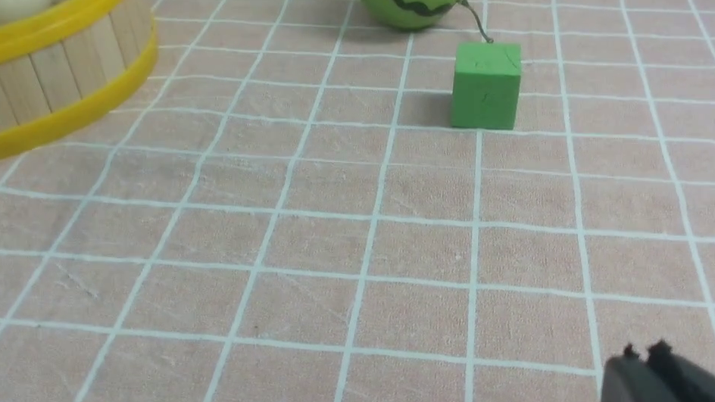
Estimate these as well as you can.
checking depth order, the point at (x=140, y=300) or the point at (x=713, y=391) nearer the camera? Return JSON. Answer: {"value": "point at (x=713, y=391)"}
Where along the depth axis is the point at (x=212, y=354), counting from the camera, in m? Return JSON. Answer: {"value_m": 0.269}
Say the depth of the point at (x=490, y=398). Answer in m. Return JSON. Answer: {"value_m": 0.247}
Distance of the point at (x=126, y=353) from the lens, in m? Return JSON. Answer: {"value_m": 0.272}
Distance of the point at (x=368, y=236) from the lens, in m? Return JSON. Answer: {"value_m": 0.317}
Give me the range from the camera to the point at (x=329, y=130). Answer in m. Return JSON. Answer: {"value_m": 0.384}
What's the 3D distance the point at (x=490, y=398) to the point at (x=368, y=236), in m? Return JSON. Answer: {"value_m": 0.100}
